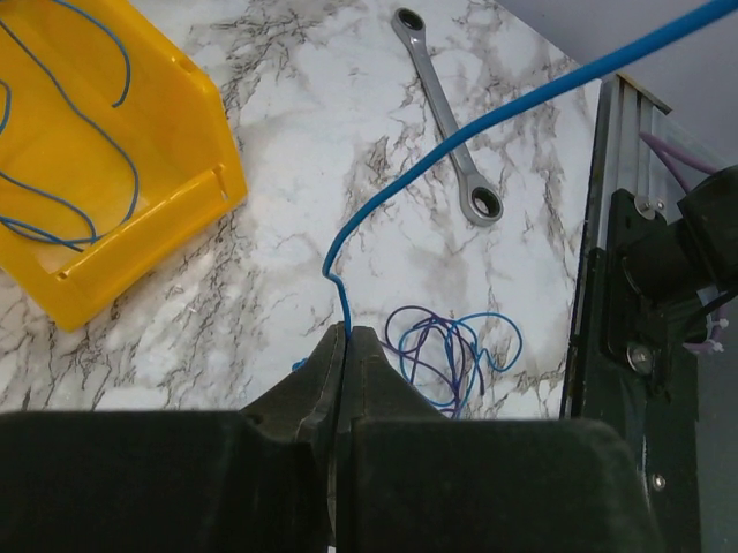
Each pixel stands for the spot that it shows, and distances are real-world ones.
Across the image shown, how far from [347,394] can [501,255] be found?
0.997 feet

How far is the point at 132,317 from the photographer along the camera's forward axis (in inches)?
9.42

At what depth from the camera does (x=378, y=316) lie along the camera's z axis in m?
0.30

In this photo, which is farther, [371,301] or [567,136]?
[567,136]

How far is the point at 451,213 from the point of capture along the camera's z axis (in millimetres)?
365

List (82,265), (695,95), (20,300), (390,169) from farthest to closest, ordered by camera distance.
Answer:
1. (695,95)
2. (390,169)
3. (20,300)
4. (82,265)

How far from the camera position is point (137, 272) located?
0.22 metres

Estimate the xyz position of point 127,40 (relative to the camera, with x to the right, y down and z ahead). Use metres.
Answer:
(-0.119, -0.117, 0.217)

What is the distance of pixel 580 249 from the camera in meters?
0.42

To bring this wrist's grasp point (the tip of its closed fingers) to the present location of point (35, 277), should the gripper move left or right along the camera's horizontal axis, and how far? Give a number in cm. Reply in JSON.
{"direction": "left", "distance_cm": 13.0}

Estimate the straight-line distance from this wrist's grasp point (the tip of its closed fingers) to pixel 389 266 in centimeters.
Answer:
17.5

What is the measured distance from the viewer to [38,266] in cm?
18.1

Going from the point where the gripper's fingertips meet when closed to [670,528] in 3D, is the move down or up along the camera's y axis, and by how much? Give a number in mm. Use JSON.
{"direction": "down", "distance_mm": 164}

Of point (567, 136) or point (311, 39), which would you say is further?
point (567, 136)

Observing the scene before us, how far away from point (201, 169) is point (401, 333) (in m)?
0.16

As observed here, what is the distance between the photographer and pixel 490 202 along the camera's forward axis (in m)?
0.38

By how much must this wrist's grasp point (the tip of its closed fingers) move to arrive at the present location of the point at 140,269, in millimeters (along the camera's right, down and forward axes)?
(-110, -25, 76)

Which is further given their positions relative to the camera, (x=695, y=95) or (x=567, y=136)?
(x=695, y=95)

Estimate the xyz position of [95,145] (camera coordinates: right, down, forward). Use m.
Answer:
(-0.160, -0.079, 0.258)

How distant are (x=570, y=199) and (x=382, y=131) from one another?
0.667ft

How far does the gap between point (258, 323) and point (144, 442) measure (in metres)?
0.24

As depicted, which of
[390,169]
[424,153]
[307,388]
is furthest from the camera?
[424,153]

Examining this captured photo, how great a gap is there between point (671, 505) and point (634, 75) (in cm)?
50.2

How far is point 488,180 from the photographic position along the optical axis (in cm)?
40.0

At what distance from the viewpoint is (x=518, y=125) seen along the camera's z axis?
0.45 meters

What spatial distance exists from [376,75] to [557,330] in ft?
0.87

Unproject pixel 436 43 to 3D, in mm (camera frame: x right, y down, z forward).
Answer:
(64, -238, 447)
